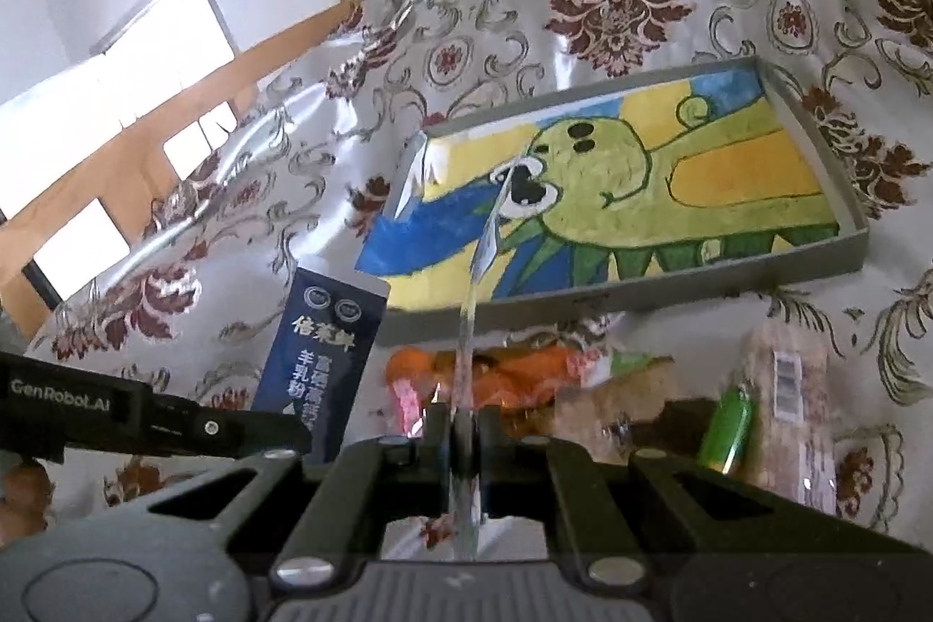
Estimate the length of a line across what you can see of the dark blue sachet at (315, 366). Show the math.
True span ≈ 4.2 cm
Edge pixels: (269, 351), (360, 381)
Apparent span = √((360 − 269)² + (381 − 351)²) = 96 px
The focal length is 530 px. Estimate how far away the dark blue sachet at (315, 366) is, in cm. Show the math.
Depth = focal length × true span / apparent span = 530 × 4.2 / 96 = 23.2 cm
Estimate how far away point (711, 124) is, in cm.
41.3
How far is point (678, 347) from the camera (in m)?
0.290
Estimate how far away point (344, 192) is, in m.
0.540
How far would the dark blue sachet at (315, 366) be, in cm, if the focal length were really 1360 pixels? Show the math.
Depth = focal length × true span / apparent span = 1360 × 4.2 / 96 = 59.5 cm
